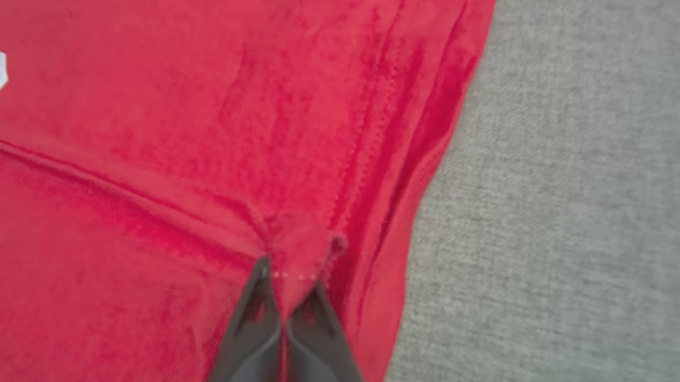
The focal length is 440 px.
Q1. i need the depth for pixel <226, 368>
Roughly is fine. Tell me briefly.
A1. Relative to the camera, pixel <226, 368> sits at a depth of 7 cm.

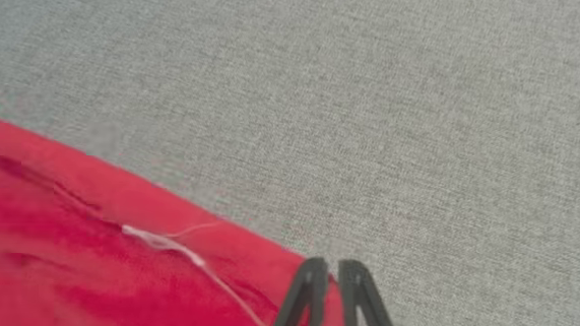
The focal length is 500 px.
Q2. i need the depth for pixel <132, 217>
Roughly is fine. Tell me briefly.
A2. Relative to the camera, pixel <132, 217> sits at a depth of 18 cm.

